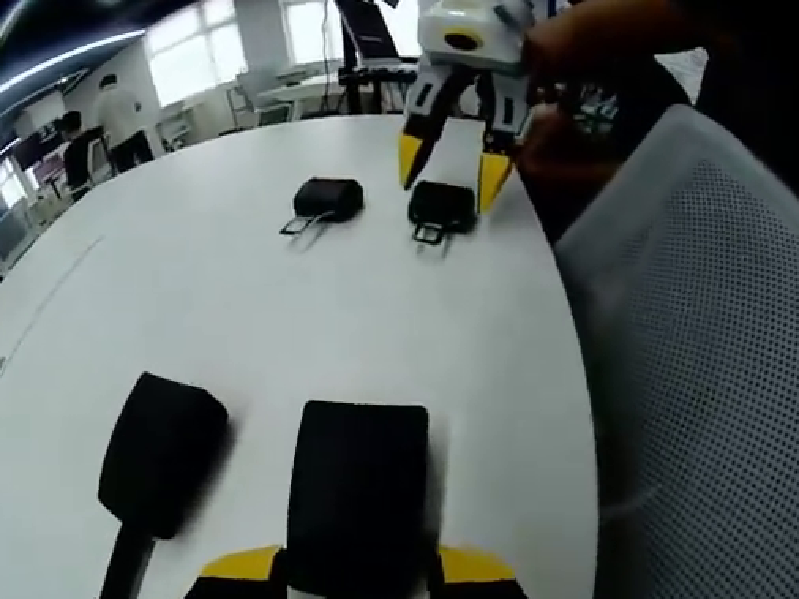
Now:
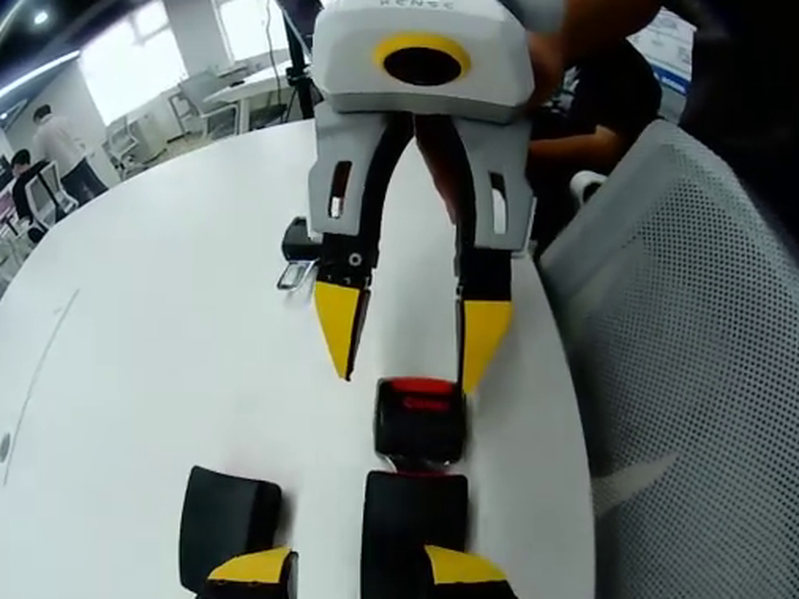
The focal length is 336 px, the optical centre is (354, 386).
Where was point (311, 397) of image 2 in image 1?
[286, 334]
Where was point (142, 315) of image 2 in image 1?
[152, 257]
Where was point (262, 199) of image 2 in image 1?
[289, 172]
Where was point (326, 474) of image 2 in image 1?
[280, 410]
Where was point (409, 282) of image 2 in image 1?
[412, 245]
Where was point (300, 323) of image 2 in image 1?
[294, 269]
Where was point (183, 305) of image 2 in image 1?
[191, 251]
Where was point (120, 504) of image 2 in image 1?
[80, 421]
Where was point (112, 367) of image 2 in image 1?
[112, 299]
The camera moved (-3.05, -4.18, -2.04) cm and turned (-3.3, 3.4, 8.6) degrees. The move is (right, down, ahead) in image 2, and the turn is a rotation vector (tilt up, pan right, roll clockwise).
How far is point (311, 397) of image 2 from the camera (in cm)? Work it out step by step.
Same point in image 1: (286, 334)
Lens distortion: small
Without the rotation = (286, 334) rotated by (3.3, -3.4, -8.6) degrees = (256, 326)
Disparity in y = 326 - 397 = -71 px
Pixels from centre = 326 - 386 = -60 px
Depth = (focal length · move down - pixels from centre · move ahead) / disparity = (336 · (-4.18) - (-60) · (-2.04)) / (-71) = (-1404.48 - 122.4) / (-71) = -1526.88 / (-71) = 21.5 cm
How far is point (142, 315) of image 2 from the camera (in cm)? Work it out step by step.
Same point in image 1: (152, 257)
Lens distortion: too large to triangulate
Depth by eye ≈ 27.5 cm
